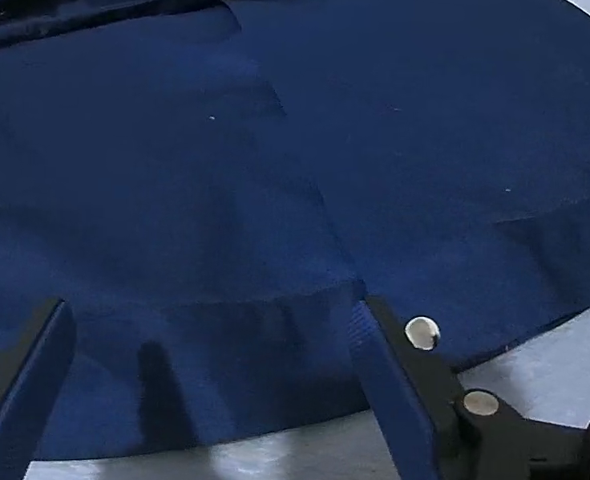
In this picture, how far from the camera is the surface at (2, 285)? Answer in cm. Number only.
16.7
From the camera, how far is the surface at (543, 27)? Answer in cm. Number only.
32.6
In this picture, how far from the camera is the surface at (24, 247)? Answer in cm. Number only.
18.0
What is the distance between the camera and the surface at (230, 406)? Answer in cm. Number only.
15.9
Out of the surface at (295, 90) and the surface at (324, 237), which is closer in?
surface at (324, 237)
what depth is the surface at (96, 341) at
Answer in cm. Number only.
16.0
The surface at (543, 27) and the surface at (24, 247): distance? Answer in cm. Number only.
38.0
